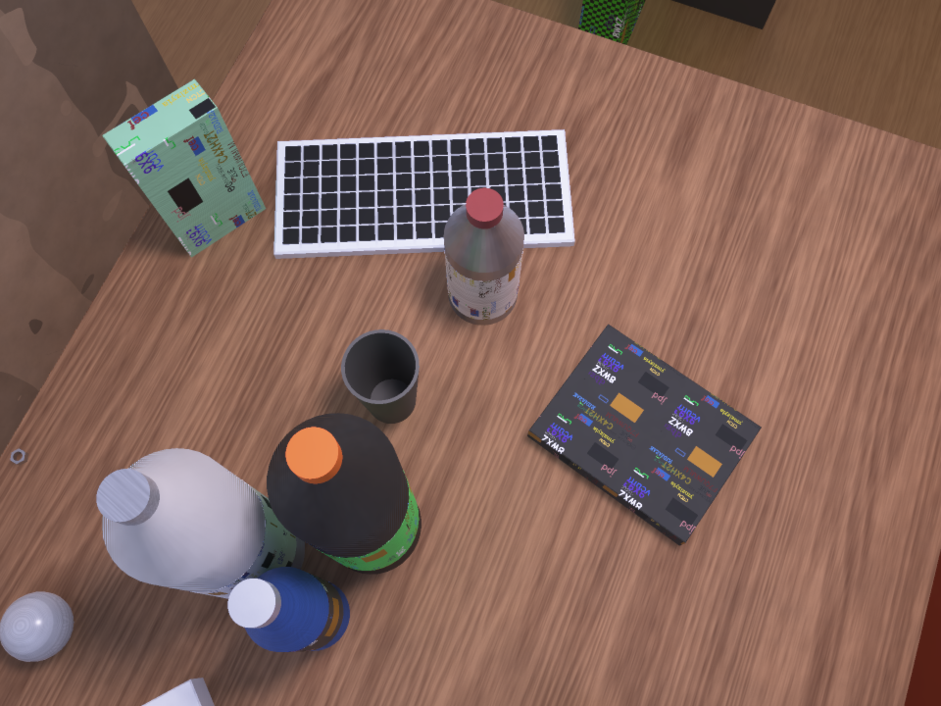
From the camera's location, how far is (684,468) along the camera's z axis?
2.550 feet

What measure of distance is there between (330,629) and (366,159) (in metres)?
0.467

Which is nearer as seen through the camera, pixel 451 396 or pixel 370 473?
pixel 370 473

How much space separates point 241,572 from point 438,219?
40.6 cm

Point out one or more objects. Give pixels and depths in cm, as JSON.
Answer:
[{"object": "ball", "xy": [36, 627], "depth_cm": 70.9}, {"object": "box", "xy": [644, 433], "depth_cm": 78.8}]

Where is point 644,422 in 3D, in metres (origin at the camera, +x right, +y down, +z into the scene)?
(0.159, 0.063, 0.791)

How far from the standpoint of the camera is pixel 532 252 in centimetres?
87.3

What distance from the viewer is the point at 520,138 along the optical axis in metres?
0.896

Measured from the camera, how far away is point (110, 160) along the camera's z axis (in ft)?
4.602

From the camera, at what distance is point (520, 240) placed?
732mm

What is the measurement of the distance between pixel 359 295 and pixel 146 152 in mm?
241

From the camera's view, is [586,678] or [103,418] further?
[103,418]

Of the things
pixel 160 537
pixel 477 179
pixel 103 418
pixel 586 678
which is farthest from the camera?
pixel 477 179

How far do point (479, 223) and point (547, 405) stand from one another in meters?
0.199

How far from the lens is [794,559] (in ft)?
2.543

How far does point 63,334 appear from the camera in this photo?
4.782 feet

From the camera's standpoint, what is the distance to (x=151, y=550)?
520 millimetres

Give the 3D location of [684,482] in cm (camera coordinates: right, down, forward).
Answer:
(19.2, 11.6, 77.3)
